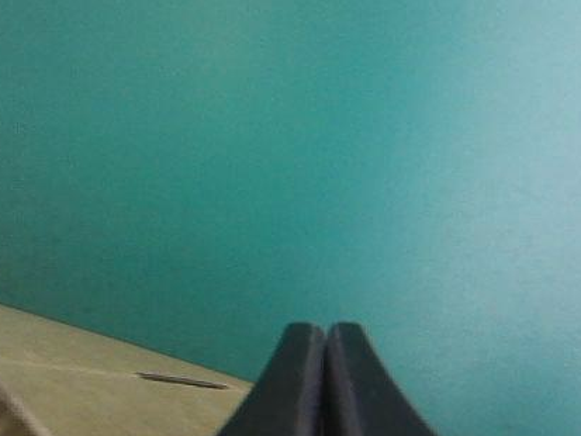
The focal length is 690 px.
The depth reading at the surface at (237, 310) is 31.1 cm.
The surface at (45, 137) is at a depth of 37.1 cm.
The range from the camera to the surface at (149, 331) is 32.4 cm.
